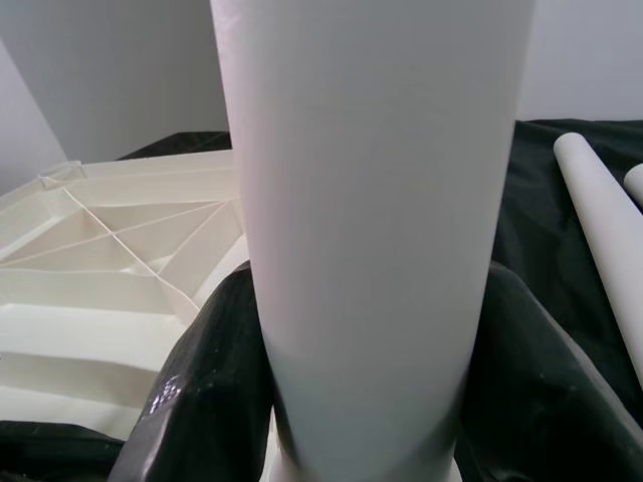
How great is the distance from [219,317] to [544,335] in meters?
0.048

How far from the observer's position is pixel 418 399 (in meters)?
0.061

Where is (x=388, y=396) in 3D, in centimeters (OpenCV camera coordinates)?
(1.0, 2.4, 6.0)

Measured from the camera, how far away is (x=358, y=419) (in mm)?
62

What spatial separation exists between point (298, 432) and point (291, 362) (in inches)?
0.58

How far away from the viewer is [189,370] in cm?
5.7

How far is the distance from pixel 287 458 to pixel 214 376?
28 mm

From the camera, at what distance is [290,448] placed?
0.071 m

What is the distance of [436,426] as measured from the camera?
0.065 meters

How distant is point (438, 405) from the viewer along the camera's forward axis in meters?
0.063

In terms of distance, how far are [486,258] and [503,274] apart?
1.3 cm

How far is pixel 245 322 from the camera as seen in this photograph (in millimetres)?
63

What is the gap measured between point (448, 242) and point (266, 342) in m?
0.032

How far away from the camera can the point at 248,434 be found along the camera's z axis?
2.32 inches

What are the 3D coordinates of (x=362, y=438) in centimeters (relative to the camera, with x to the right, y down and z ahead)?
(0.6, 3.2, 6.3)

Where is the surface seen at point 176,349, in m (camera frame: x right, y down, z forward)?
(-0.022, 0.018, 0.062)

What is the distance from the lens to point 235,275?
0.074m
